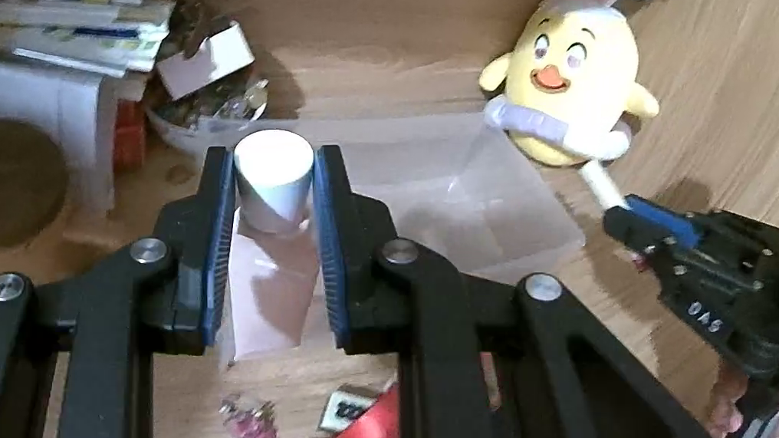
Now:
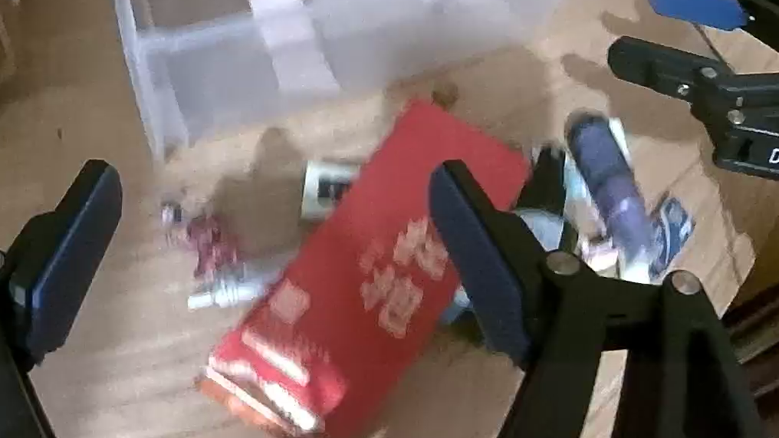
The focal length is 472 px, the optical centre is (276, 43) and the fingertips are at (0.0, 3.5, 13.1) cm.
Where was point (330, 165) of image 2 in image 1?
[350, 393]
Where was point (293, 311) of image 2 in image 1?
out of view
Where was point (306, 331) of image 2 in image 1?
out of view
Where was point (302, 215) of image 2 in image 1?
[322, 425]
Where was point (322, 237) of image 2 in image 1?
out of view
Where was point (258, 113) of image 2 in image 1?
[302, 344]
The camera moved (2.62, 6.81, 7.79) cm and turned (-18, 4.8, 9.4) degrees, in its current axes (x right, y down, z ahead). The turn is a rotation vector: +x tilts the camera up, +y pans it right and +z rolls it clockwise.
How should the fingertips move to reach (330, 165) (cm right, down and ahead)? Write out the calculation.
Same point in image 1: (350, 393)
Lens distortion: too large to triangulate
Depth ≈ 19.7 cm
Right of the camera ≈ 2.4 cm
Down from the camera ≈ 5.2 cm
Offset = (right, down, depth) - fingertips = (2.4, 5.2, 19.7) - (0.0, 3.5, 13.1) = (2.4, 1.7, 6.6) cm
Would closing now pinch that exact spot? no
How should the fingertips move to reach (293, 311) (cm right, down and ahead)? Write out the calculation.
Same point in image 1: out of view, so can't triangulate
Depth ≈ 13.7 cm
Right of the camera ≈ 0.6 cm
Down from the camera ≈ 8.8 cm
Offset = (right, down, depth) - fingertips = (0.6, 8.8, 13.7) - (0.0, 3.5, 13.1) = (0.6, 5.3, 0.6) cm
Would closing now pinch that exact spot? no
